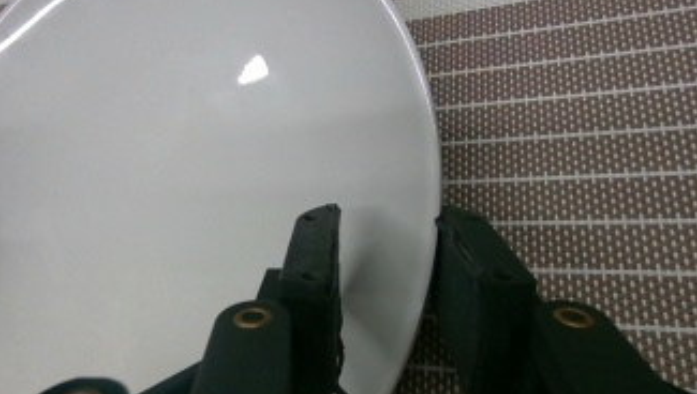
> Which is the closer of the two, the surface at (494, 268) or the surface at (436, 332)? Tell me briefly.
The surface at (494, 268) is nearer the lens.
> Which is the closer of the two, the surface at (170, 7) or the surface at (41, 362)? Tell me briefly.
The surface at (41, 362) is nearer the lens.
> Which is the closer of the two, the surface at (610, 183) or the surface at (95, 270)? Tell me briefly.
The surface at (610, 183) is nearer the lens.
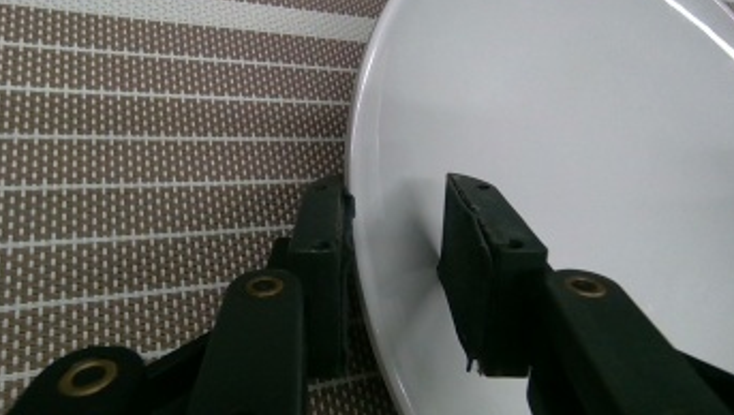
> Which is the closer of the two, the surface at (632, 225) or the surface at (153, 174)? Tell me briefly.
The surface at (153, 174) is nearer the lens.
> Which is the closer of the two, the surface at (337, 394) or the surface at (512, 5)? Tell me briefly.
The surface at (337, 394) is nearer the lens.
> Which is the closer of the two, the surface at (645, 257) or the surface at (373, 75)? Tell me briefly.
The surface at (373, 75) is nearer the lens.
